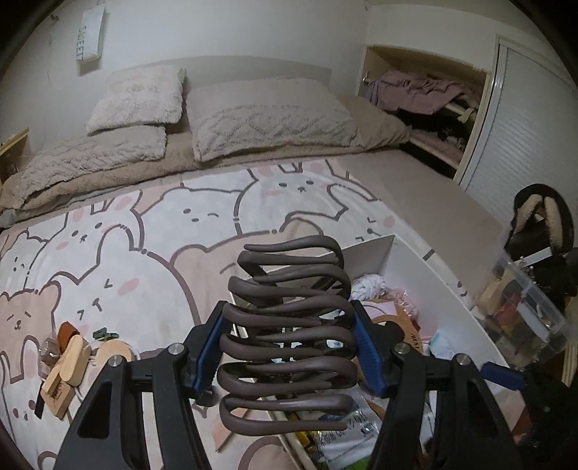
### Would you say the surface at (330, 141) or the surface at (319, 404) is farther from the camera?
the surface at (330, 141)

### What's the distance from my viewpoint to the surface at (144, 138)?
roughly 566 mm

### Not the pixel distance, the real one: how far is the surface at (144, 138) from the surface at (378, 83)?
roughly 1243 mm

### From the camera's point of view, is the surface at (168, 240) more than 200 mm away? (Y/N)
Y

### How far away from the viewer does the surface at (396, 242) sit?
roughly 319 mm

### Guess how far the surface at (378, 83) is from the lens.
roughly 959 mm

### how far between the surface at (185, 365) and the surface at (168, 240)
roughly 401 mm

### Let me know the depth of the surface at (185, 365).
roughly 69 mm

